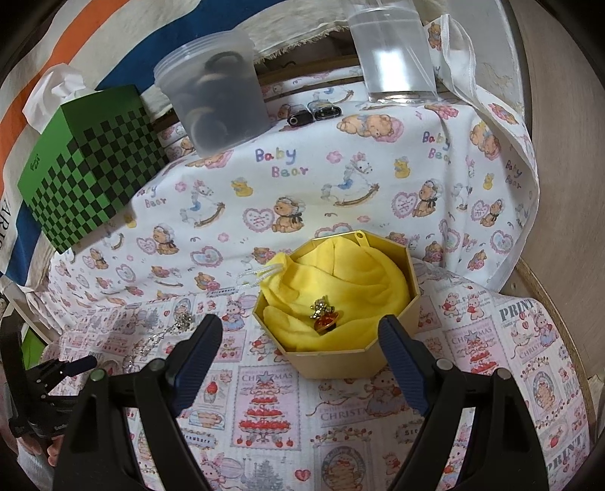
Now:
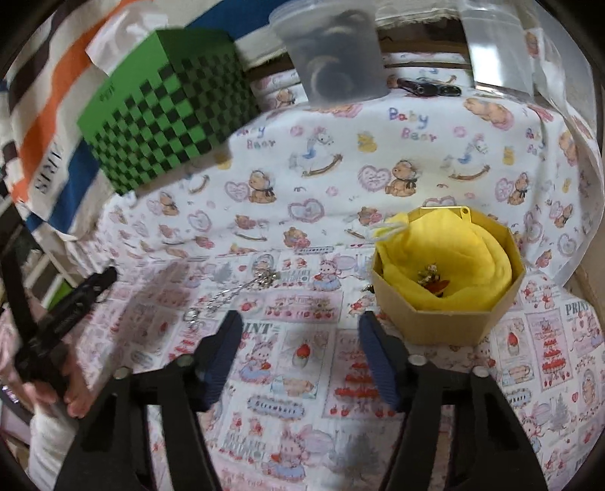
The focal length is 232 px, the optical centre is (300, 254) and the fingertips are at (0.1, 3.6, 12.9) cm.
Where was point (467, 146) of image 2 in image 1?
[346, 170]
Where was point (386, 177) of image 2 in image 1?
[269, 216]
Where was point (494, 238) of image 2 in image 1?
[390, 260]
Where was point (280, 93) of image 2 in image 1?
[183, 141]
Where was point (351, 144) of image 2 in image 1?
[228, 192]
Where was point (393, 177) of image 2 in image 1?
[276, 215]
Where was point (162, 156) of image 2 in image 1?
[82, 221]
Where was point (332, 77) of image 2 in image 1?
[208, 126]
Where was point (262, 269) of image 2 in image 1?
[181, 313]
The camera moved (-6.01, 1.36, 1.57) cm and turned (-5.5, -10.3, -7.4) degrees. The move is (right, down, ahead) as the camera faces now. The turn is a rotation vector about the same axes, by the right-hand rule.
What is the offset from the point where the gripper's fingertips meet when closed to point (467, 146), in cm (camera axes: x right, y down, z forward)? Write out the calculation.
In image 1: (346, 170)
Lens distortion: too large to triangulate
Depth by eye ≈ 13.3 cm
Right of the camera ≈ 13.2 cm
Down from the camera ≈ -8.6 cm
Offset = (right, down, depth) - fingertips = (13.2, -8.6, 13.3) - (0.1, 3.6, 12.9) = (13.1, -12.2, 0.4) cm
Between the fingers? no
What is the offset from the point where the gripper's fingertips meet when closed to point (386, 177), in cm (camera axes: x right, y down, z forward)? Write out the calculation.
In image 1: (269, 216)
Lens distortion: too large to triangulate
Depth by eye ≈ 18.5 cm
Right of the camera ≈ 7.5 cm
Down from the camera ≈ -6.8 cm
Offset = (right, down, depth) - fingertips = (7.5, -6.8, 18.5) - (0.1, 3.6, 12.9) = (7.4, -10.4, 5.6) cm
Between the fingers? no
